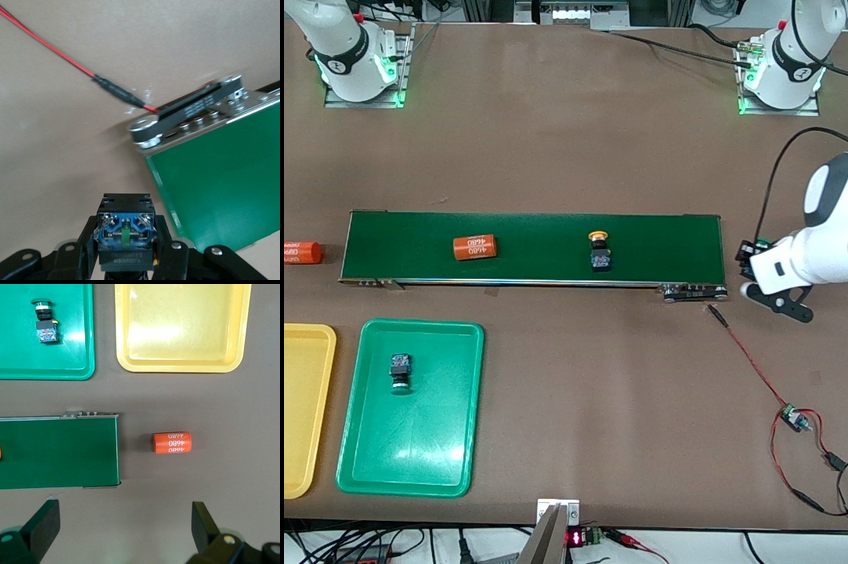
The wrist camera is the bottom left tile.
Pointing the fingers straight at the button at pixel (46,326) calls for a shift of 17.3 centimetres to the left and 21.7 centimetres up.
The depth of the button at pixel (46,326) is 43.4 centimetres.
